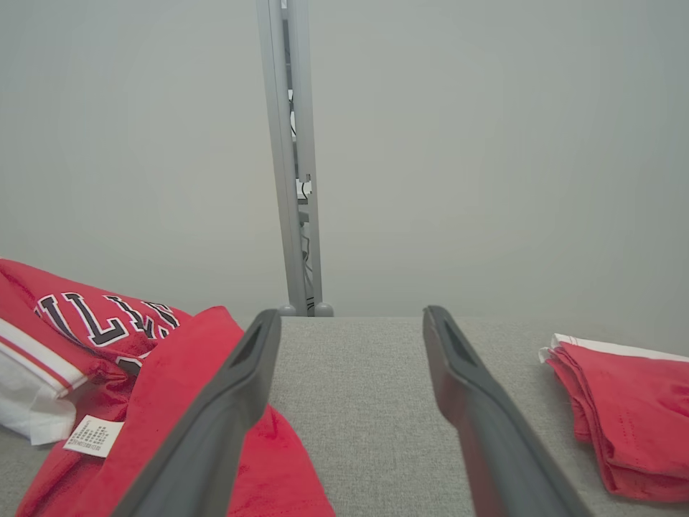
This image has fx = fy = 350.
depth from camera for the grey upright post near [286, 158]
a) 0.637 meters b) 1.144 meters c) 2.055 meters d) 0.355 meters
a
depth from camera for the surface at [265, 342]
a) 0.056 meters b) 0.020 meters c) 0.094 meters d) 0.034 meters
c
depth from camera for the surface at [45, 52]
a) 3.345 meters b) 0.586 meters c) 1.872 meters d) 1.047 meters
b
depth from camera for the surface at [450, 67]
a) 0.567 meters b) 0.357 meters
a
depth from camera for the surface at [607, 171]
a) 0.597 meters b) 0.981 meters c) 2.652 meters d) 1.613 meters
a
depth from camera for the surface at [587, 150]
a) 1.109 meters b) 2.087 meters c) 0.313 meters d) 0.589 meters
d
